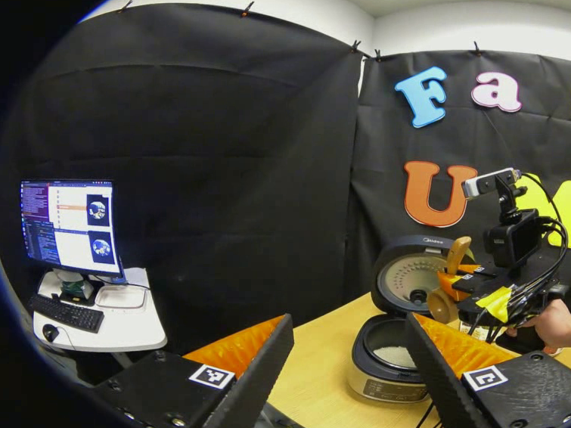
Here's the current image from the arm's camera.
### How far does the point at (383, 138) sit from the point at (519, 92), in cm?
68.6 centimeters or so.

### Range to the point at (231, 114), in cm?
About 81.5 centimeters from the camera.

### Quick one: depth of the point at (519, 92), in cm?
I'd say 49.3 centimeters.

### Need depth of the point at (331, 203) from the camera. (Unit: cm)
The depth is 106.7 centimeters.

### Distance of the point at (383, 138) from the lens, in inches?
Maybe 39.4 inches.

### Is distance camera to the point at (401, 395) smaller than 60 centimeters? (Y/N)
Y

